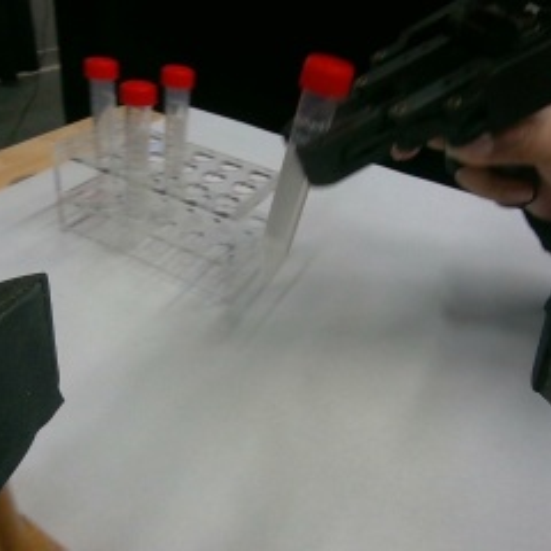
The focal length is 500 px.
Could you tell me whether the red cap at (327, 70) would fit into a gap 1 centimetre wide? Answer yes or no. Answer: no
